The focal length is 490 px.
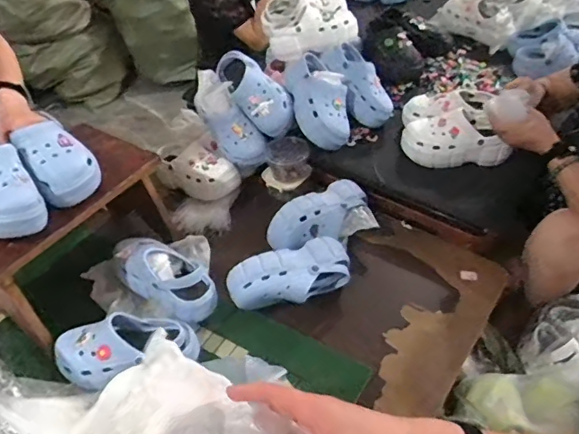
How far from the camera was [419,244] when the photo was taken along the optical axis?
1.187m

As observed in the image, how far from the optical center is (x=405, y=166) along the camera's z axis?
1336 mm

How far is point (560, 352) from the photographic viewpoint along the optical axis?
1.029m

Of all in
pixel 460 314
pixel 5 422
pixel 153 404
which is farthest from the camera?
pixel 460 314

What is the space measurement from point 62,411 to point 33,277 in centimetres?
49.9

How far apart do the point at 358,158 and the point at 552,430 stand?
31.14 inches

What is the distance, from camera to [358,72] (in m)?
1.333

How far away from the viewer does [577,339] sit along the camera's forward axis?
102.9cm

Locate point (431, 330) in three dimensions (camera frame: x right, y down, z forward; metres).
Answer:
(0.305, 0.245, 1.025)

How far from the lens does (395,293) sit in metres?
1.078

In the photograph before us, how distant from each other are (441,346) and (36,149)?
0.887m

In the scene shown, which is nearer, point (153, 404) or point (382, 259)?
point (153, 404)

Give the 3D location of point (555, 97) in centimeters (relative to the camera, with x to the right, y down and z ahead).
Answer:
(71.5, -32.2, 126.3)

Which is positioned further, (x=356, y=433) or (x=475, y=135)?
(x=475, y=135)

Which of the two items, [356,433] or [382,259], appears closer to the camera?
[356,433]

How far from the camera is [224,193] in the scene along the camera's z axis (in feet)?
4.323

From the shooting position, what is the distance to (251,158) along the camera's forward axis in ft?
4.295

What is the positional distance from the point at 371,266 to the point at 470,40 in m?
1.095

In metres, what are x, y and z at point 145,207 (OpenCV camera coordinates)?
(-0.381, -0.027, 1.319)

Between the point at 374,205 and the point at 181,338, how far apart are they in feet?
1.933

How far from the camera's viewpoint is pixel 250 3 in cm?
184.7

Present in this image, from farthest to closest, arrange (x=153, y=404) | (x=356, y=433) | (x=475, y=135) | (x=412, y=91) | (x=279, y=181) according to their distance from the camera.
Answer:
(x=412, y=91) > (x=279, y=181) > (x=475, y=135) > (x=153, y=404) > (x=356, y=433)

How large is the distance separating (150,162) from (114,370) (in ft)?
1.445
